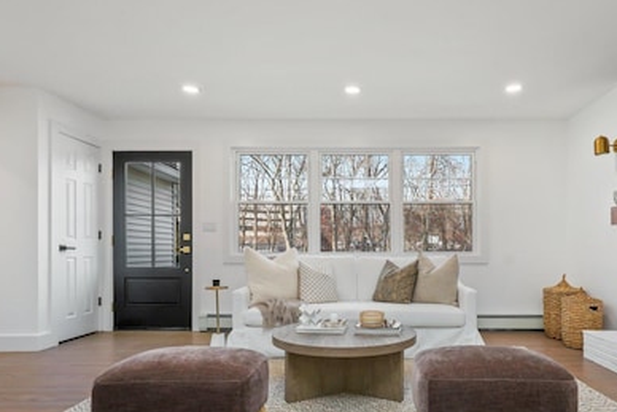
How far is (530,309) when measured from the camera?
4959 millimetres

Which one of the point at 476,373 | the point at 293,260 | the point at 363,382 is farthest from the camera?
the point at 293,260

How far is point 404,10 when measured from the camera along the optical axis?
118 inches

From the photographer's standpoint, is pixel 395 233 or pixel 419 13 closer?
pixel 419 13

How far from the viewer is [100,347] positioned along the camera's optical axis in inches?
180

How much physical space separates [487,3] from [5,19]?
10.2 feet

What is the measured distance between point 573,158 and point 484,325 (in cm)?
213

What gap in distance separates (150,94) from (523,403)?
14.3ft

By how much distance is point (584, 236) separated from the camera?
4615 millimetres

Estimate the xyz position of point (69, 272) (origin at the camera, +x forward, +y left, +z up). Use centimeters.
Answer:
(504, 243, -72)

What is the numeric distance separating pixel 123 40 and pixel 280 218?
247 cm

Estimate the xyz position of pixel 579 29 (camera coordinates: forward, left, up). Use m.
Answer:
(3.11, -1.86, 1.20)

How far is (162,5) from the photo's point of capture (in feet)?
10.2

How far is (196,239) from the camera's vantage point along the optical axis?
550cm

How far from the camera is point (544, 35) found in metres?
3.22

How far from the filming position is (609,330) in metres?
4.00

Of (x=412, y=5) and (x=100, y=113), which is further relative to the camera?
(x=100, y=113)

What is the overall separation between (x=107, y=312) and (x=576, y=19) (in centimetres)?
537

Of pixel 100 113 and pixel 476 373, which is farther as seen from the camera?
pixel 100 113

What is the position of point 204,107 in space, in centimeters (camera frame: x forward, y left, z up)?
(517, 106, 100)

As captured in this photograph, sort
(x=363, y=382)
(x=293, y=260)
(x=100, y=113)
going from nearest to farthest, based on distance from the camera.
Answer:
(x=363, y=382)
(x=293, y=260)
(x=100, y=113)

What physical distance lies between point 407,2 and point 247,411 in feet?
8.09

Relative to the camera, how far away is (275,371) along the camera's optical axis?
11.6ft
